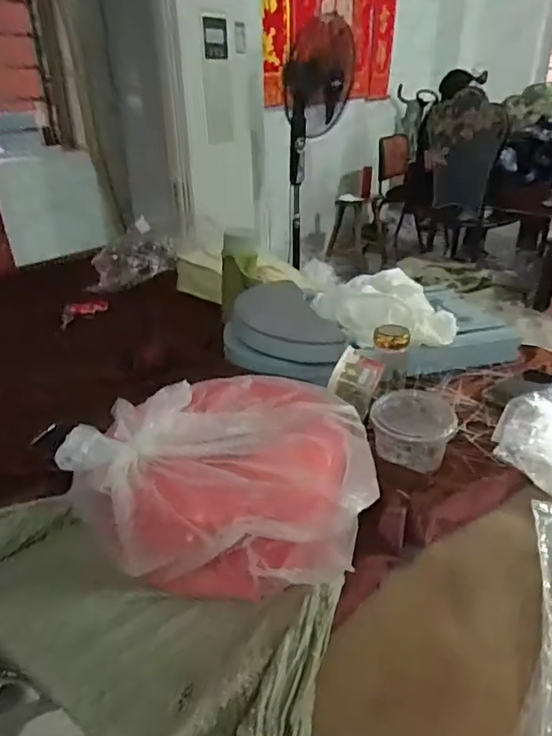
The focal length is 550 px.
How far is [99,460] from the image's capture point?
54.5cm

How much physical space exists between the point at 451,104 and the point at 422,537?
2252 millimetres

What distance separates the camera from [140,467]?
0.548m

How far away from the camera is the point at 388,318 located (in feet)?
3.021

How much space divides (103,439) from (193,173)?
1.487m

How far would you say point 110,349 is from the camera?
125.6cm

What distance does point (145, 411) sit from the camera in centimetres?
60.0

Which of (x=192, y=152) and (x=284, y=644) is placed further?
(x=192, y=152)

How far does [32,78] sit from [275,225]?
117.8cm

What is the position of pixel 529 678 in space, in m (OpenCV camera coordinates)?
(0.226, 0.277, 0.486)

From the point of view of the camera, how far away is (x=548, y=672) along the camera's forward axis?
0.475 meters

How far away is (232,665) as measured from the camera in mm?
485

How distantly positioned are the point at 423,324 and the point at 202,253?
0.613 meters

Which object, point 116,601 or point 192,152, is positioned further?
point 192,152

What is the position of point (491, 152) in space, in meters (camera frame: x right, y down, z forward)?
(0.918, -0.918, 2.321)

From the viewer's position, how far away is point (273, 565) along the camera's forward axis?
0.514 m

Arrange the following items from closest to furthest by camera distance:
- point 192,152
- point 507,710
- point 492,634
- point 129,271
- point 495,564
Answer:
point 507,710
point 492,634
point 495,564
point 129,271
point 192,152

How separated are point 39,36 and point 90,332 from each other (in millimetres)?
1207

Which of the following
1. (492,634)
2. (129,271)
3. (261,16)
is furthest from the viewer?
(261,16)

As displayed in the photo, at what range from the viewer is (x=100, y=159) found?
6.445 ft

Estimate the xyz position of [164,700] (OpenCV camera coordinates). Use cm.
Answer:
(-9.7, 28.9, 47.5)

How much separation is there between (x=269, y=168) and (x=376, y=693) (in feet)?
7.720

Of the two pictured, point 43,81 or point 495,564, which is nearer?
point 495,564
